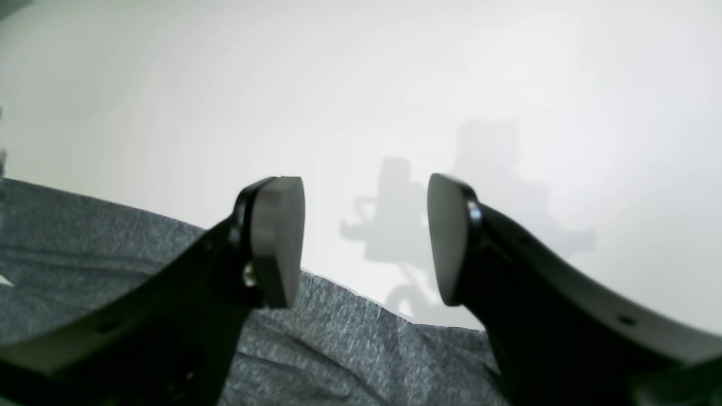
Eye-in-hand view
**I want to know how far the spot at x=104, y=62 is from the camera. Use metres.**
Close to 0.31 metres.

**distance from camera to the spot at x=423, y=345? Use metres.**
The depth is 0.23 metres.

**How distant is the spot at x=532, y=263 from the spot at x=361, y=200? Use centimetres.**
Around 19 centimetres, point to point.

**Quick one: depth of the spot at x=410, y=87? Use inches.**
Somewhere near 10 inches.

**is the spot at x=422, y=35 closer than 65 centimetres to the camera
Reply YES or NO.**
YES

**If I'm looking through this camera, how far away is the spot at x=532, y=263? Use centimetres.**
About 7 centimetres from the camera.

